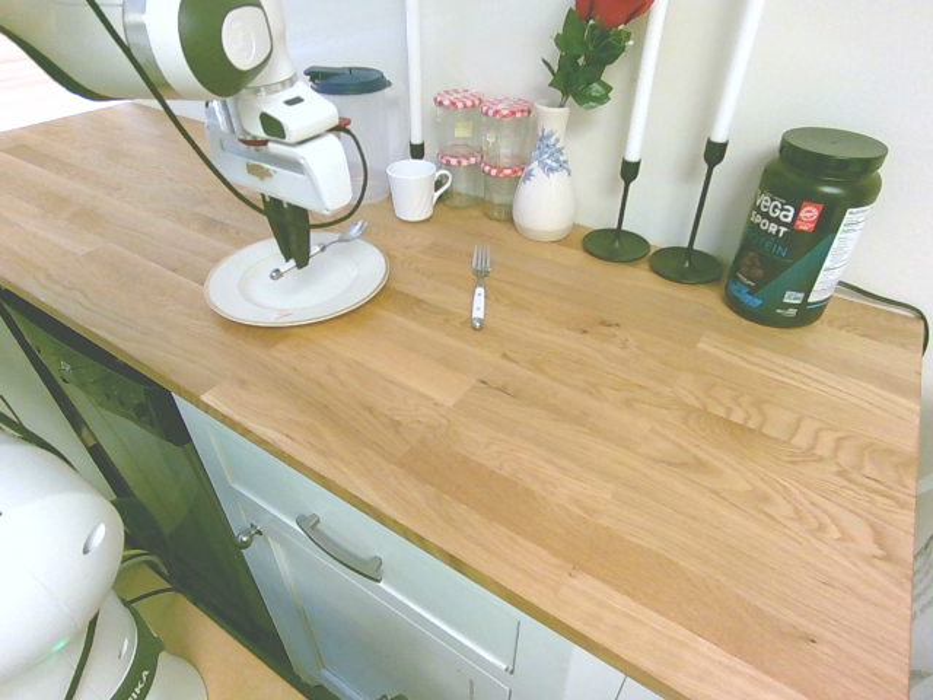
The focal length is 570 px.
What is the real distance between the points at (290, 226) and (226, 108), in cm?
14.4
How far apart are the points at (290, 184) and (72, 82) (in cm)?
20.0
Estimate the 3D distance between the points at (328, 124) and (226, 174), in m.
0.178
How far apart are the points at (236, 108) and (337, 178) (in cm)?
11.3
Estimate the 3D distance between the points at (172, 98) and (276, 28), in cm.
12.3
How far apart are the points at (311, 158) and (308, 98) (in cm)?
6.7
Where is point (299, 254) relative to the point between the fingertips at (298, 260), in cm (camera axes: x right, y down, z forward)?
0.8, -0.4, -2.0
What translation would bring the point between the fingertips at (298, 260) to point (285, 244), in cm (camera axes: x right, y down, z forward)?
-0.9, -1.6, -2.2
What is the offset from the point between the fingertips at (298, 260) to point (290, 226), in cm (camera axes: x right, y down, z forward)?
0.7, -3.1, -5.1
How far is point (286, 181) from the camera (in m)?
0.610
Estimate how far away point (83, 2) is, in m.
0.441
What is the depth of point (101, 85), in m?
0.477
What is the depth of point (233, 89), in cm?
48.1
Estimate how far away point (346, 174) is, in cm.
59.8
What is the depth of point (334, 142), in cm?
58.1
